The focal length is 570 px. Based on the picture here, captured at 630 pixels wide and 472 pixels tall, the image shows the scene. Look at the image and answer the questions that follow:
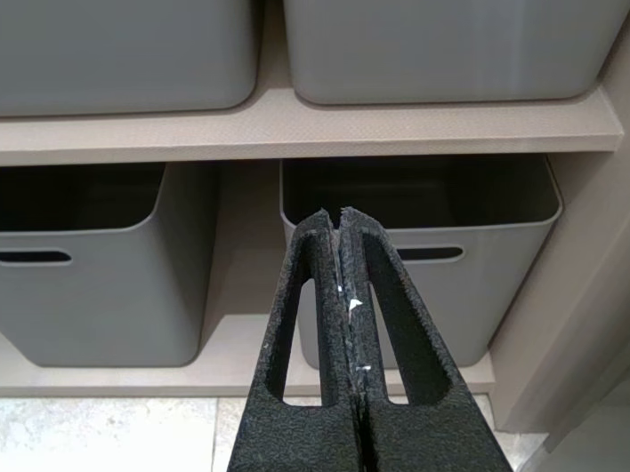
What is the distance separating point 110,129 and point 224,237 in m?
0.44

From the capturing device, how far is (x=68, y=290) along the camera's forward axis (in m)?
0.60

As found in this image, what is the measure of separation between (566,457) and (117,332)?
494 mm

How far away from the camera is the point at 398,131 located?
434 millimetres

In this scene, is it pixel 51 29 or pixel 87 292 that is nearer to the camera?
pixel 51 29

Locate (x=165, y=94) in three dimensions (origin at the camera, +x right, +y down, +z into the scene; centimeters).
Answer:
(-11.3, -10.7, 43.3)

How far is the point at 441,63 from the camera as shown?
41.0cm

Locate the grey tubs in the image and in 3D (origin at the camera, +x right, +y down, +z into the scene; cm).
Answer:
(47, 264), at (-26.9, 2.9, 56.6)

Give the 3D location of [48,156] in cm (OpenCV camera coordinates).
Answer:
(-20.6, -6.2, 43.8)

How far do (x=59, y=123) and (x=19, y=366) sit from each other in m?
0.46

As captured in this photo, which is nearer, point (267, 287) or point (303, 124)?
point (303, 124)

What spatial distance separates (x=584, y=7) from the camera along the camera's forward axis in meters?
0.37

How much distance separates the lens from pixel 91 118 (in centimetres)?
45.2

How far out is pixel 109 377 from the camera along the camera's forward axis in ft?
2.46

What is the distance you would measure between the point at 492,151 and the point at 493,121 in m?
0.02

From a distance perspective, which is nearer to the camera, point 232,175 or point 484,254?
point 484,254

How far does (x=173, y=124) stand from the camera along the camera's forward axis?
0.45 metres

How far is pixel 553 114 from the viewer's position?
17.18 inches
